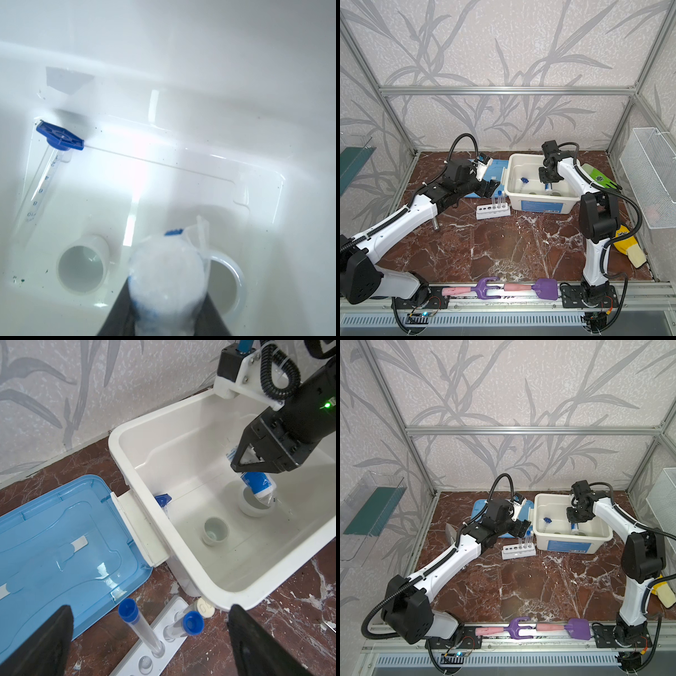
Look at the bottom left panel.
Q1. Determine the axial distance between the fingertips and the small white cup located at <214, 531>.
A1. 21.9 cm.

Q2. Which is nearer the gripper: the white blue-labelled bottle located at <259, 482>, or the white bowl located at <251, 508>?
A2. The white blue-labelled bottle.

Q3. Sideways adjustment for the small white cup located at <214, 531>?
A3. Right: 11.6 cm.

